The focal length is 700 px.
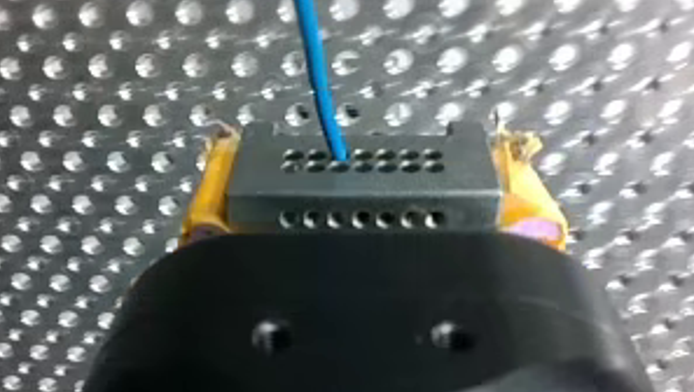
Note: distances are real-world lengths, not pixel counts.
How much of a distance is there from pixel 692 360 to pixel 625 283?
47 mm

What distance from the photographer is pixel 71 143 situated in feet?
0.984

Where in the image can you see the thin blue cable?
[314, 43]

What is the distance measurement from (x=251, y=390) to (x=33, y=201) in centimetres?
27.8

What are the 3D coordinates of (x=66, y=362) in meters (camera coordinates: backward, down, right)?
(-0.347, 0.084, -0.140)

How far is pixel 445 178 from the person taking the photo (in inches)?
4.76

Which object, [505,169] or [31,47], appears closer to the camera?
[505,169]

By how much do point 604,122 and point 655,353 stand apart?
0.106 m

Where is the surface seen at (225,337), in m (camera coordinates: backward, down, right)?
(-0.076, 0.016, -0.013)

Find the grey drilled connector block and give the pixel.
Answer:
(361, 204)

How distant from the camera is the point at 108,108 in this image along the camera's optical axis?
293 mm

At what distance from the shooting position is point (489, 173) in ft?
0.399

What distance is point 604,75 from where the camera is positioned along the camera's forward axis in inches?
10.16

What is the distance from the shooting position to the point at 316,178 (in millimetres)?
121

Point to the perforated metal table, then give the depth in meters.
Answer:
[22,113], 0.302 meters

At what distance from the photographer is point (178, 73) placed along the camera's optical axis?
11.07 inches

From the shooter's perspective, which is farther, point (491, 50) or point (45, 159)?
point (45, 159)

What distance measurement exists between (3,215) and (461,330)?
29.5 cm

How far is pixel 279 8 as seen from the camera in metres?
0.266
